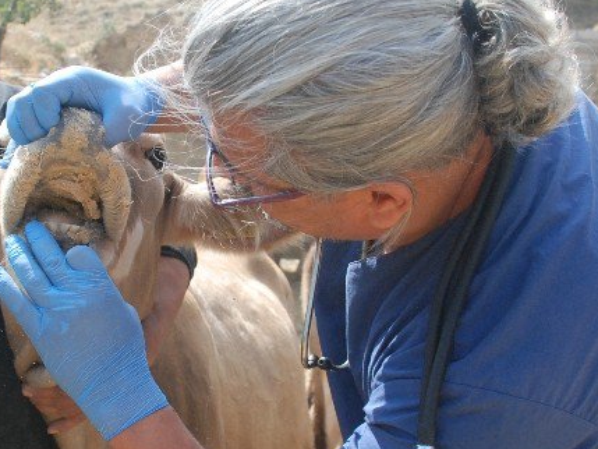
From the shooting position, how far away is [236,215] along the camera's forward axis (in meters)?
2.54

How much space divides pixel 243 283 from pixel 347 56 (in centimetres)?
319

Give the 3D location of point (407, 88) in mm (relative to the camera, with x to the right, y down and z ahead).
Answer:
(150, -189, 1570)

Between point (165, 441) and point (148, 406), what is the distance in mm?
82

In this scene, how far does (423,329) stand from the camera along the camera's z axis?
1.70 metres

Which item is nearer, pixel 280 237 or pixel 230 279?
pixel 280 237

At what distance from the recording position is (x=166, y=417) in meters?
1.86

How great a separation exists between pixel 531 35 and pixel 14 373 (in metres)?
1.39

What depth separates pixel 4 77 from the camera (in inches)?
858

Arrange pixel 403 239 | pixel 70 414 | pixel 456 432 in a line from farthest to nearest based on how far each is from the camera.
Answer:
pixel 70 414 → pixel 403 239 → pixel 456 432

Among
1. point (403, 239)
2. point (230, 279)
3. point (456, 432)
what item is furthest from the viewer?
point (230, 279)

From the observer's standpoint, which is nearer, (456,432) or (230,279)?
(456,432)

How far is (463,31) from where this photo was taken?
1.66 metres

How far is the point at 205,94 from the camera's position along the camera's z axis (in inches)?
66.3

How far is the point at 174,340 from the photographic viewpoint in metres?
3.19

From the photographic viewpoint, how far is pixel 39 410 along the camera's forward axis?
2.46 metres

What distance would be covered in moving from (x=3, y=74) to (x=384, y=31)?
70.9 ft

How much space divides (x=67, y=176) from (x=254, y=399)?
1967 mm

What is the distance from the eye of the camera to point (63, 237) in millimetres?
2183

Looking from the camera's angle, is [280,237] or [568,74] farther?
[280,237]

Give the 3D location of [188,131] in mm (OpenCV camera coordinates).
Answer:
(-218, -183, 2197)

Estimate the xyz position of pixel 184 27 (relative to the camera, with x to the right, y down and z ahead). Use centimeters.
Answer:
(-22, -37, 211)

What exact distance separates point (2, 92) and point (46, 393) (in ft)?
3.06
